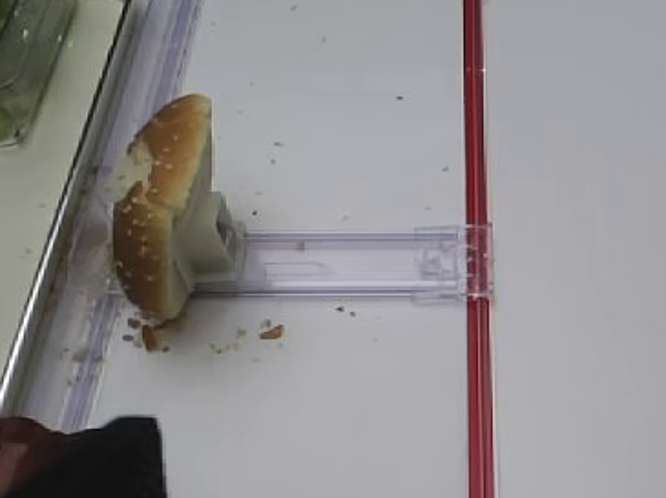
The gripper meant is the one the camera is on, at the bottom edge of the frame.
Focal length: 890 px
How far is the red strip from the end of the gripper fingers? Approx. 24.8 centimetres.
